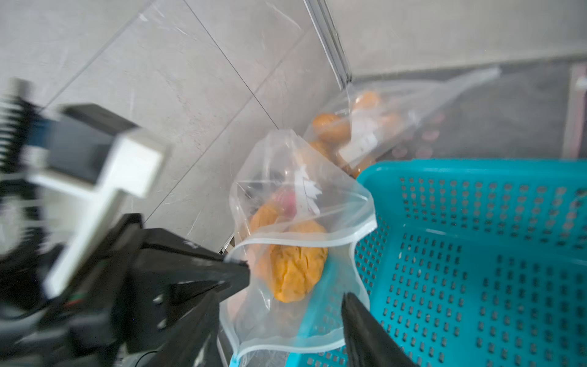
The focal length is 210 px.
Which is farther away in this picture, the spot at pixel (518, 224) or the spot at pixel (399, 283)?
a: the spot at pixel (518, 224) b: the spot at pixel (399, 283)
b
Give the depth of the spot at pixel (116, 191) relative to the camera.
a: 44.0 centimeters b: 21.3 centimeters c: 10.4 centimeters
c
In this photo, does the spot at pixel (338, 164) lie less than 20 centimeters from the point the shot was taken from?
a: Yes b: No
b
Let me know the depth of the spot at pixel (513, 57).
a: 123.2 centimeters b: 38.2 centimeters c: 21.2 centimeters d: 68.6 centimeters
b
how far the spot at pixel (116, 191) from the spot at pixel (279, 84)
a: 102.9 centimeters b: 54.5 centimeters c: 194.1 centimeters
b
